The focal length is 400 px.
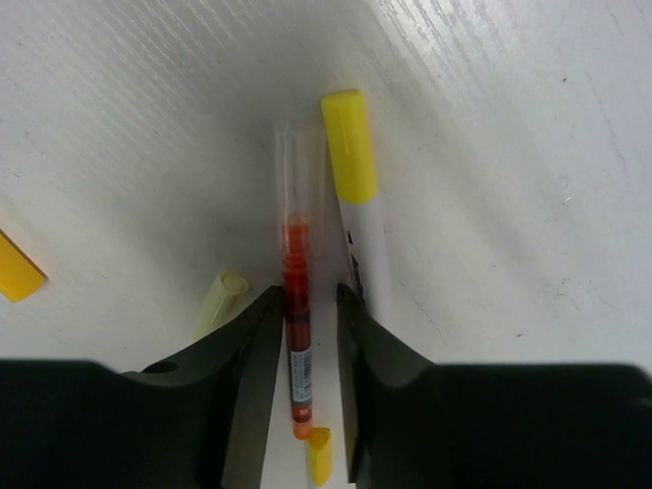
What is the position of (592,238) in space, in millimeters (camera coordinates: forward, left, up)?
(137, -93, 4)

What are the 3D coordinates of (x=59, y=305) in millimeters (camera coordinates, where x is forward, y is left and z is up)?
(151, 102, -21)

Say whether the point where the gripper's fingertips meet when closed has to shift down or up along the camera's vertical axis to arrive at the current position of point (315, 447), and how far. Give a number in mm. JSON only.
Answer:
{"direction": "down", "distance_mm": 78}

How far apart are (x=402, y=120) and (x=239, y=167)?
2.01 inches

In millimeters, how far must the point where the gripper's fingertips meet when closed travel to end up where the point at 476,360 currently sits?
78

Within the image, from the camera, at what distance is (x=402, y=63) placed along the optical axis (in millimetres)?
108

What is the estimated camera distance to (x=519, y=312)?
0.15 m

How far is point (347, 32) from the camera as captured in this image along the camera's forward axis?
0.10 metres

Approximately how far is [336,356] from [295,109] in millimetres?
100

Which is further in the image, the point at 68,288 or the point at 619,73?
the point at 68,288

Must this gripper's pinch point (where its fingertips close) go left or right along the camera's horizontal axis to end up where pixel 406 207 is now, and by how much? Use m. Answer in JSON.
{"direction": "right", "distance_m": 0.033}

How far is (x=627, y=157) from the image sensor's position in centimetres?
12.2

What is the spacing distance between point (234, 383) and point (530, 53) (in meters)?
0.11

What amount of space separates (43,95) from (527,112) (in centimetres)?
13.9

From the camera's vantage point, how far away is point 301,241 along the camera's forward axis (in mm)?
133

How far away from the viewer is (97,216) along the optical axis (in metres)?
0.13

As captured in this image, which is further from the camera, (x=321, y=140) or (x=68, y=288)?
(x=68, y=288)

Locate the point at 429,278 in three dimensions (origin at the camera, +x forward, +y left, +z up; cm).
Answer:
(14.6, -3.8, -1.0)

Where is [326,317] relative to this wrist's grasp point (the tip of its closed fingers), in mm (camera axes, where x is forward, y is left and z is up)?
(5, -6, -9)

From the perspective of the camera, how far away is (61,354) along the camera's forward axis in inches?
6.47

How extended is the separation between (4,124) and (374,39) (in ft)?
0.36

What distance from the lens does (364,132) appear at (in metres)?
0.11

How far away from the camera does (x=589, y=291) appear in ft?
0.49

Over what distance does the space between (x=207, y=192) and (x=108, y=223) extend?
0.120 ft

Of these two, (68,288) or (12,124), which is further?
(68,288)
